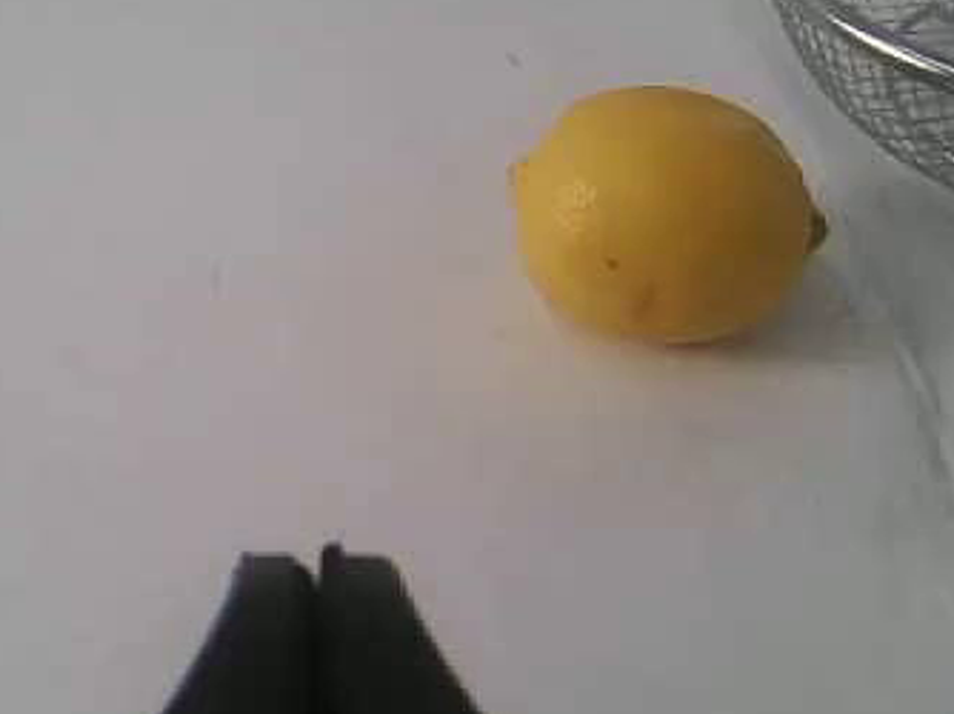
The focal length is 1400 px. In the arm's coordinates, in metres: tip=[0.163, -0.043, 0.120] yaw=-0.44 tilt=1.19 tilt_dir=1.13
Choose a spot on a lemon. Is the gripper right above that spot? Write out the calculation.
Lemon: at (666, 212)
Where the gripper would land: below the picture
Error right in the picture ~ 0.071 m
Error up in the picture ~ 0.148 m
Picture right, in the arm's axes = (cos(yaw), sin(yaw)) = (cos(-0.44), sin(-0.44)) = (0.905, -0.426)
Picture up, in the arm's axes = (-sin(yaw), cos(yaw)) = (0.426, 0.905)
Move = error right * picture right + error up * picture up = 0.071 * (0.905, -0.426) + 0.148 * (0.426, 0.905) = (0.127, 0.104) m
Target = tip + move = (0.163, -0.043) + (0.127, 0.104) = (0.290, 0.061) m
Distance to move = sqrt(0.127**2 + 0.104**2) = 0.164 m
Lined up (within 0.02 m)? 0.164 >= 0.02, so no
